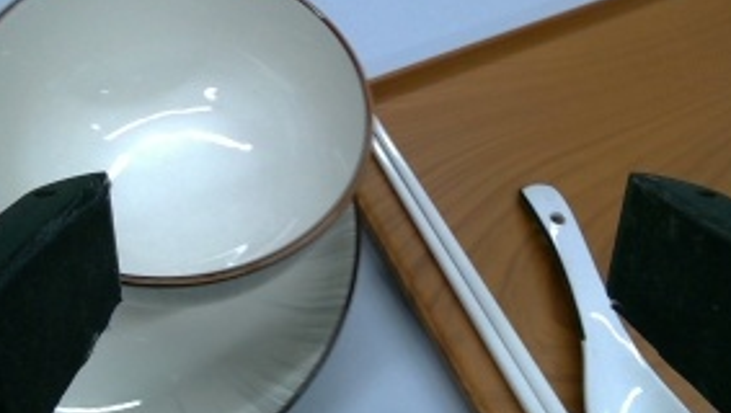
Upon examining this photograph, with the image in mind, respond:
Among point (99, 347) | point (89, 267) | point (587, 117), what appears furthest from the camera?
point (587, 117)

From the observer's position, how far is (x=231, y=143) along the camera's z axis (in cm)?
22.2

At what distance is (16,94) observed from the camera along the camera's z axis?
0.531ft

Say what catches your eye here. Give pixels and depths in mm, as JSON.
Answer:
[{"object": "wooden tray", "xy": [680, 81], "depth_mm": 295}, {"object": "white spoon", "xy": [631, 401], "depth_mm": 207}, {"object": "larger striped grey-white plate", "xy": [205, 391], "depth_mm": 182}]

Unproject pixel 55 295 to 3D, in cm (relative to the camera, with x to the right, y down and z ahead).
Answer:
(-4.3, 1.2, 7.5)

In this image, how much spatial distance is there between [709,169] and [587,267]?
96mm

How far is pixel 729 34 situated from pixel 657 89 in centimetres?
7.1

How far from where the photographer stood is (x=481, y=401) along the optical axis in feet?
0.68

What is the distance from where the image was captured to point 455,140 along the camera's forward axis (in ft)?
0.83

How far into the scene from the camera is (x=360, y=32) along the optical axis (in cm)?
27.4

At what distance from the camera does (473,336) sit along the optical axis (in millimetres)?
217

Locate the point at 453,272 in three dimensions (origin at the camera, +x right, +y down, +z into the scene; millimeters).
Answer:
(34, 26, 222)

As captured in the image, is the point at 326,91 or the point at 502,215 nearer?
the point at 326,91

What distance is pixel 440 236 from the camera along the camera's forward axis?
22.9 centimetres

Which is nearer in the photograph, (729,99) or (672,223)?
(672,223)

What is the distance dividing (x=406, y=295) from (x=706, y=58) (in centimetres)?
22.1

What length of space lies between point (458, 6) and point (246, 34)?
5.53 inches

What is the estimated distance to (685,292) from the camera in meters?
0.09
